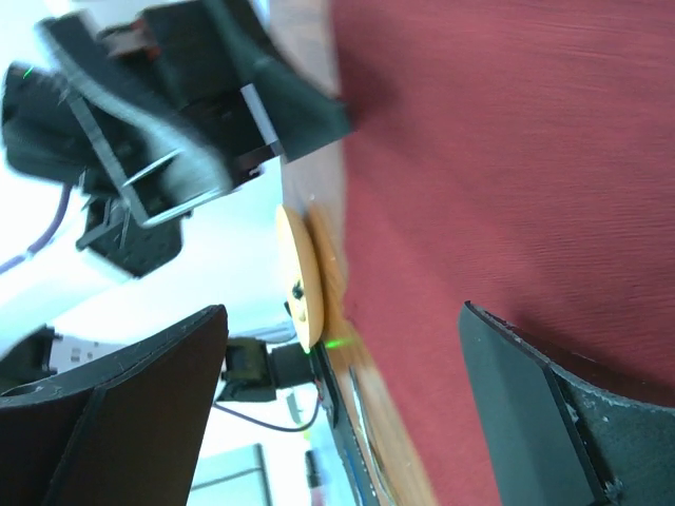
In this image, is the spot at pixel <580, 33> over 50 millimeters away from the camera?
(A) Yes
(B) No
(A) Yes
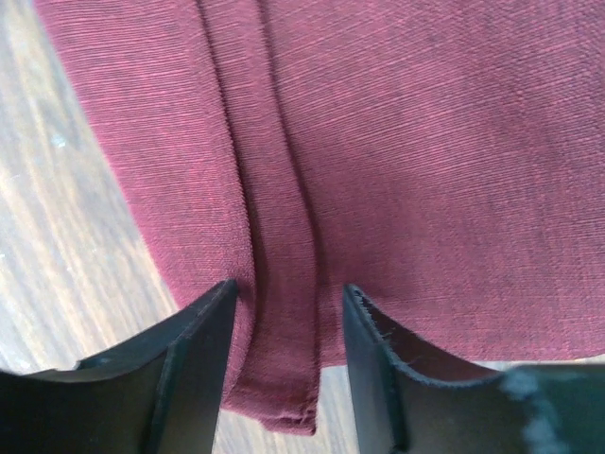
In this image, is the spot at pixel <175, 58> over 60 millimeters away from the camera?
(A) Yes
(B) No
(A) Yes
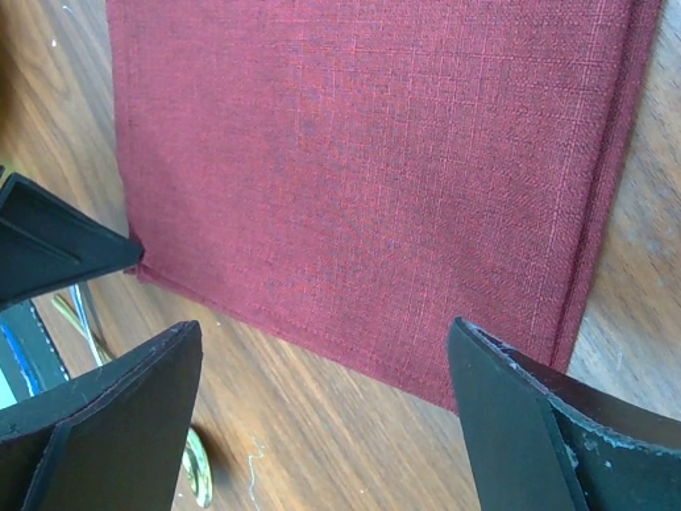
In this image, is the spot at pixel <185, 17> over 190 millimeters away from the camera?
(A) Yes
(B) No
(A) Yes
